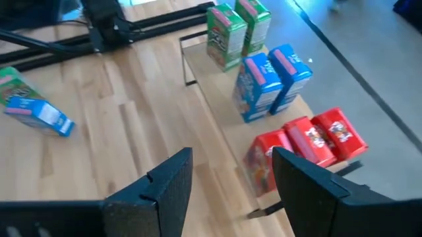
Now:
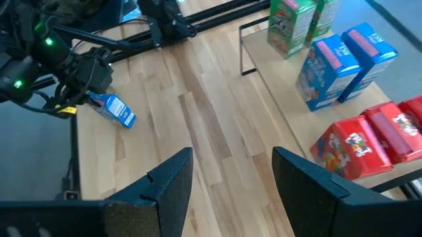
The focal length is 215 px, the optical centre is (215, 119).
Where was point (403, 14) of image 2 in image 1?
[333, 35]
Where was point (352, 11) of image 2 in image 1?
[294, 29]
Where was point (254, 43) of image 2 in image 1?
[195, 55]
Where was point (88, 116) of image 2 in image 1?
[9, 128]
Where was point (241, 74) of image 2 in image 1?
[185, 84]
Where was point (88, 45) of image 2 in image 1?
[10, 45]
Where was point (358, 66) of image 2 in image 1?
[280, 83]
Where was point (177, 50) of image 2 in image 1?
[119, 57]
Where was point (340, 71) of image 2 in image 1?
[264, 87]
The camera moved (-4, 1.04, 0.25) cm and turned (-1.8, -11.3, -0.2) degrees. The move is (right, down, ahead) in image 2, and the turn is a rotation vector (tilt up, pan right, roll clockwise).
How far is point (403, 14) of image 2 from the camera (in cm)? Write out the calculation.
In image 1: (333, 35)
Lens distortion: small
Corrected for the turn = (333, 35) rotated by (1.8, 11.3, 0.2) degrees = (399, 15)
Disparity in x = 399 - 403 = -4 px, too small to triangulate
Estimated depth ≈ 174.4 cm
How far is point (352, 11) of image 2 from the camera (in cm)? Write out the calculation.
In image 1: (294, 29)
Lens distortion: small
Corrected for the turn = (294, 29) rotated by (1.8, 11.3, 0.2) degrees = (349, 12)
Disparity in x = 349 - 352 = -3 px, too small to triangulate
Estimated depth ≈ 182.4 cm
